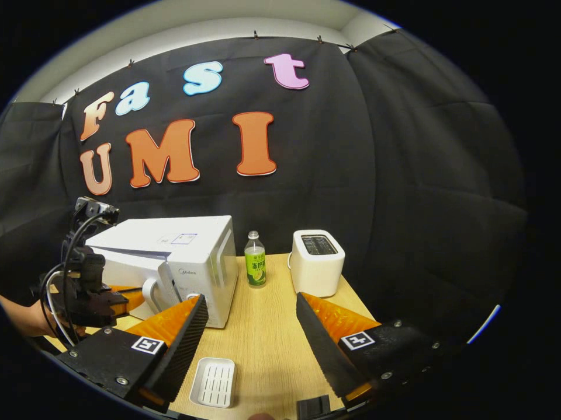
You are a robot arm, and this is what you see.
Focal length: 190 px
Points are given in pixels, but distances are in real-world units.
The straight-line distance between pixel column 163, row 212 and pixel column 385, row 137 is 100.4 cm.
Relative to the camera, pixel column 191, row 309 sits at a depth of 10.9 cm.
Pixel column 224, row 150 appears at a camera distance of 64.2 cm.
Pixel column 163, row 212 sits 66.1 cm from the camera.
